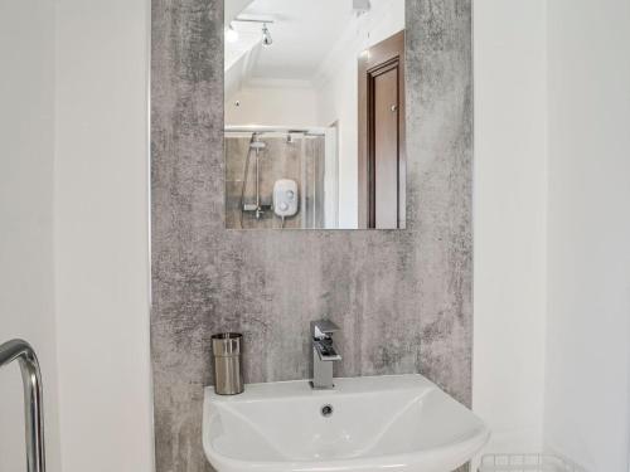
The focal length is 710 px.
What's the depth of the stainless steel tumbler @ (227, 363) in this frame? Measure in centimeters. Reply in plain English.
In this image, the depth of the stainless steel tumbler @ (227, 363) is roughly 137.8 cm.
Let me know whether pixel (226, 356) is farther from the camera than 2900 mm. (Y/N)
N.
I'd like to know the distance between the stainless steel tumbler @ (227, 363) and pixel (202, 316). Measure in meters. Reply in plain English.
The real-world distance between the stainless steel tumbler @ (227, 363) and pixel (202, 316) is approximately 0.116 m.
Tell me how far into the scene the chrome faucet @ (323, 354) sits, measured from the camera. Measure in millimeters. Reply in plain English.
The chrome faucet @ (323, 354) appears at a camera distance of 1379 mm.
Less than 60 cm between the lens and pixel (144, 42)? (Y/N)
N.
